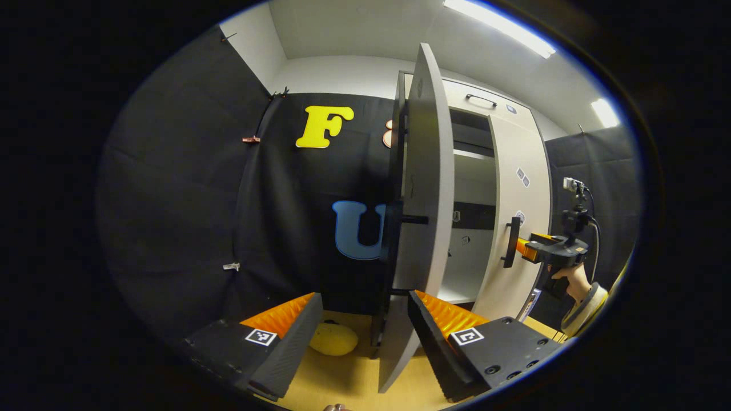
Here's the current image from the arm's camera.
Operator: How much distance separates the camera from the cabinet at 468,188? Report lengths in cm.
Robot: The cabinet at 468,188 sits about 66.4 cm away.
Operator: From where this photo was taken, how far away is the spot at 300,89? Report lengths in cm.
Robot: 86.9 cm, roughly.
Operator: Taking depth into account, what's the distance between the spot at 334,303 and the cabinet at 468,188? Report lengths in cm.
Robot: My estimate is 90.4 cm.
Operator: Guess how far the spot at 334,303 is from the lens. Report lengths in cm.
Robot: That's 83.8 cm.
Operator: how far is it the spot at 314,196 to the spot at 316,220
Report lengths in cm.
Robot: roughly 13.0 cm
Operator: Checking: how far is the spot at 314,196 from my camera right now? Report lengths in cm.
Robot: That's 84.9 cm.
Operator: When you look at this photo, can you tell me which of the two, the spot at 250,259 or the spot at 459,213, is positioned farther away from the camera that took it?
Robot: The spot at 250,259 is the farther one.
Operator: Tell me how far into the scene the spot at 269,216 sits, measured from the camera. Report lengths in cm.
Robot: I'd estimate 79.7 cm.
